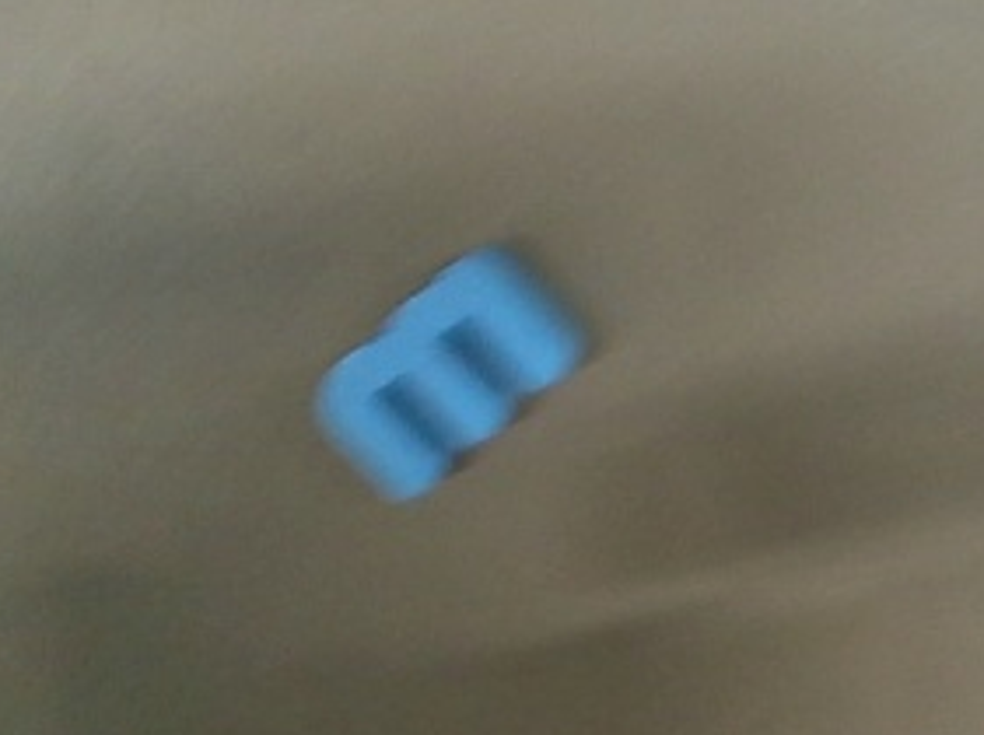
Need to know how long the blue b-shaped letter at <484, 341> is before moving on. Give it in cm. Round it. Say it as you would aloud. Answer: four centimetres
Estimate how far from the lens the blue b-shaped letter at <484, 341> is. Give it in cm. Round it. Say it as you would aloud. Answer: twenty-one centimetres
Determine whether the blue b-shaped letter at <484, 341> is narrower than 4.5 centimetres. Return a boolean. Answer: true
